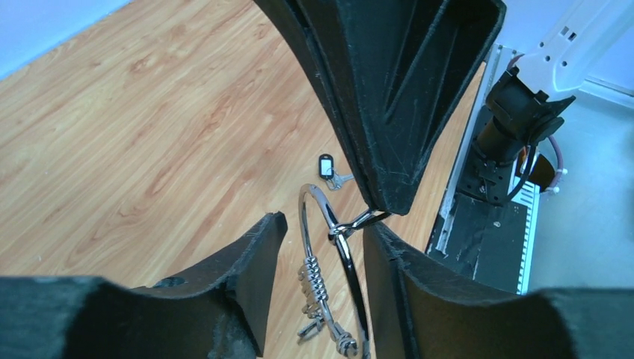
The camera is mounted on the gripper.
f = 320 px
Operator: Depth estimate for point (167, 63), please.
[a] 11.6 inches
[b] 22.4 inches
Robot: [b]
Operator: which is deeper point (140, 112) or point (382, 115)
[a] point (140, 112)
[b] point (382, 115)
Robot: [a]
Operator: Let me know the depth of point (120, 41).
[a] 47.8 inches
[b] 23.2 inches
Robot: [b]
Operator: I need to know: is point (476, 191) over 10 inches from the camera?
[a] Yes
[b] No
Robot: [a]
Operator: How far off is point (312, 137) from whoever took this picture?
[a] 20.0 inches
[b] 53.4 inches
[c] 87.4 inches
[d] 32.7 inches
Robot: [a]
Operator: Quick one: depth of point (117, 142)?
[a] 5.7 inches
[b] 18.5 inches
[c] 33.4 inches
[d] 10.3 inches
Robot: [b]
